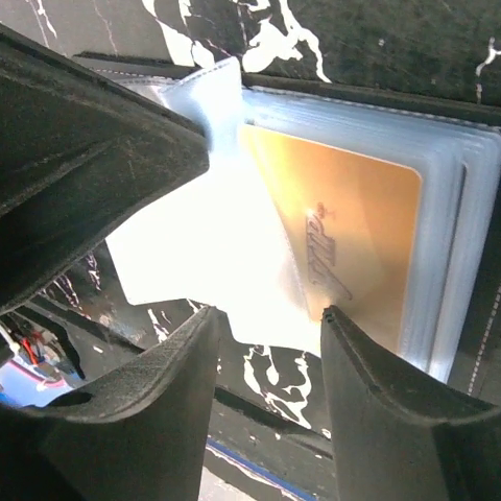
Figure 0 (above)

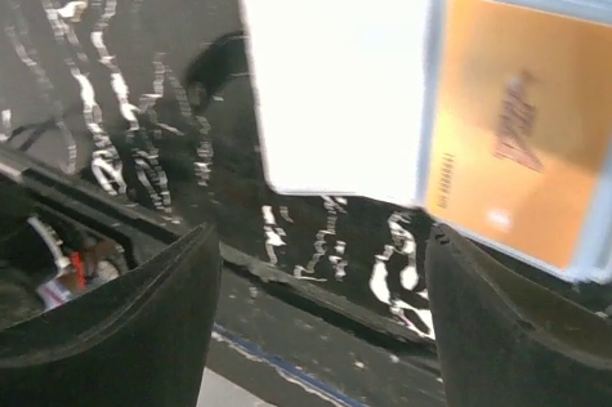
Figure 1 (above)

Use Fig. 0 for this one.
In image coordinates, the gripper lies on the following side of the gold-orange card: left.
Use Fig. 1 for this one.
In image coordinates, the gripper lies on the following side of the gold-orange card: left.
